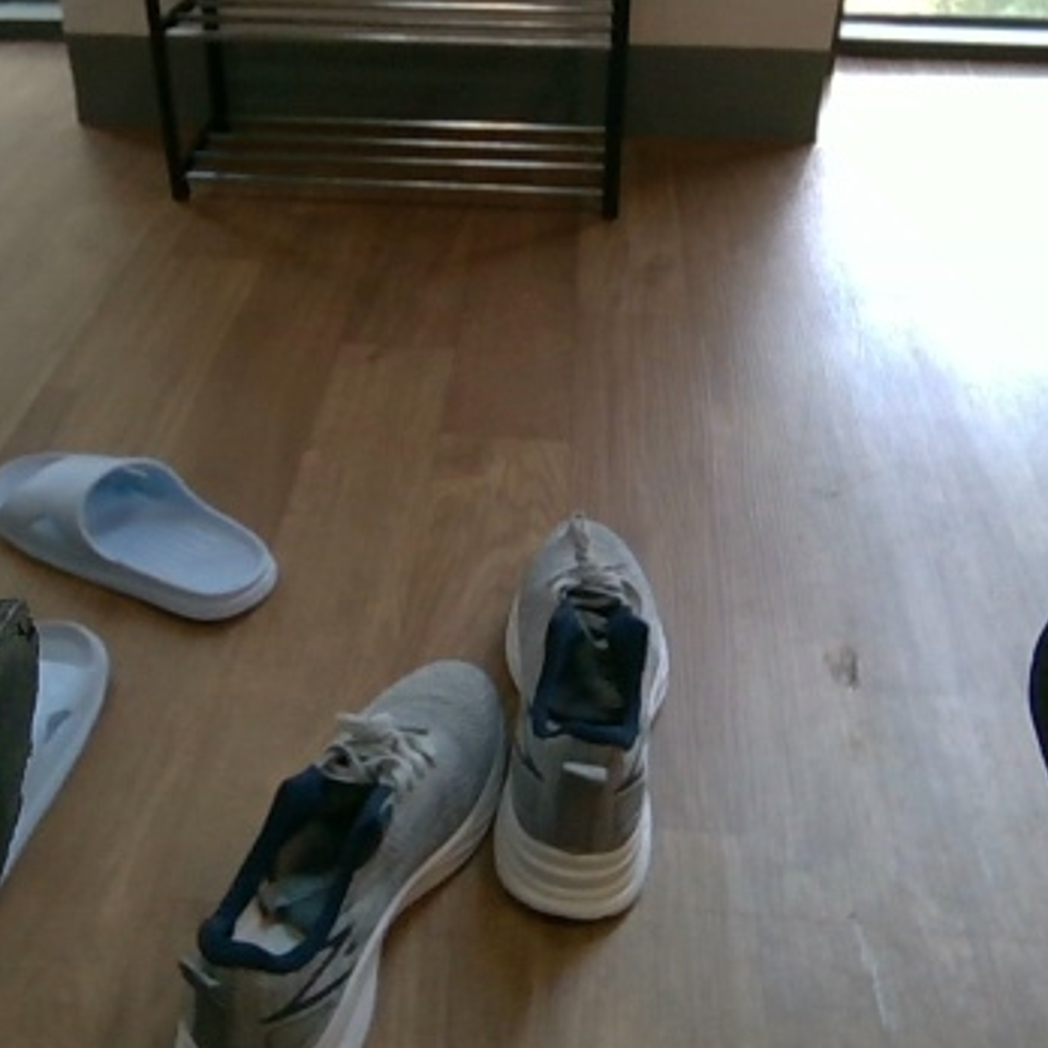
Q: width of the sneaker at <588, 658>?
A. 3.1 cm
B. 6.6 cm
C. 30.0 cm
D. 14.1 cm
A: B.
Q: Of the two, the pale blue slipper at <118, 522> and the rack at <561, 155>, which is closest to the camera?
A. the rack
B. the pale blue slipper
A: B.
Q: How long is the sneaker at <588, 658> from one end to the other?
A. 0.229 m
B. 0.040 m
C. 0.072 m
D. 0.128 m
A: A.
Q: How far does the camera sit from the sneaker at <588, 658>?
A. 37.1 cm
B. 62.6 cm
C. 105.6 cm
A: B.
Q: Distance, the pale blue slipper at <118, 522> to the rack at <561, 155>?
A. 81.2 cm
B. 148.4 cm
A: A.
